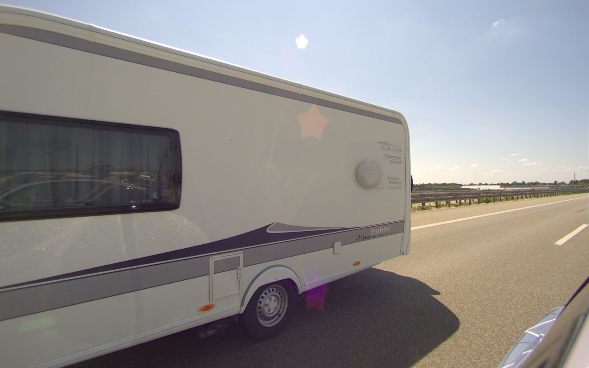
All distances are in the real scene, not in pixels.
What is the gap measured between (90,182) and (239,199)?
120 centimetres

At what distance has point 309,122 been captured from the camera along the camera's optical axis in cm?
334

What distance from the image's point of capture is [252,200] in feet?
9.14

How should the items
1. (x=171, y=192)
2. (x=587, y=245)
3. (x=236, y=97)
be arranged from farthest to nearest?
1. (x=587, y=245)
2. (x=236, y=97)
3. (x=171, y=192)

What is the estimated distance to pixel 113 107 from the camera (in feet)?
6.84

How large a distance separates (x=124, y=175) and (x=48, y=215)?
48 centimetres

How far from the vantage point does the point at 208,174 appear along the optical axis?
267 cm

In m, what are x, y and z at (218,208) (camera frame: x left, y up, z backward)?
(0.60, -0.22, -2.54)

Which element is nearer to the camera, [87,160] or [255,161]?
[87,160]

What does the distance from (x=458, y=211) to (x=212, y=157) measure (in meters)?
17.0

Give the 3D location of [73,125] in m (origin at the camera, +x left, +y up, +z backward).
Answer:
(1.36, 0.33, -1.92)

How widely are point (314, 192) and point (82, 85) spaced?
2.25 m

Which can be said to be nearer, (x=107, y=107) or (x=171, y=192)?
(x=107, y=107)

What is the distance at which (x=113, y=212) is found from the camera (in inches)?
81.4

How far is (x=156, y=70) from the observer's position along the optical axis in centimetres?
226

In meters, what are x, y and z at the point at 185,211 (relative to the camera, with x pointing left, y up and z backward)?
(0.83, -0.23, -2.39)

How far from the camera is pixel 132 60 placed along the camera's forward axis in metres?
2.13

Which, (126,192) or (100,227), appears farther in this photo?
(126,192)

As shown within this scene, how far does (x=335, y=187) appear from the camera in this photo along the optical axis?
3.60 m

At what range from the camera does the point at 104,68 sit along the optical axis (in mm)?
1995

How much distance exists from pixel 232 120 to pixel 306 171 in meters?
0.98

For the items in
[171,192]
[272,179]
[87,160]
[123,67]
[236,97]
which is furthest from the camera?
[272,179]

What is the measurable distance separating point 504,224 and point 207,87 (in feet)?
39.9
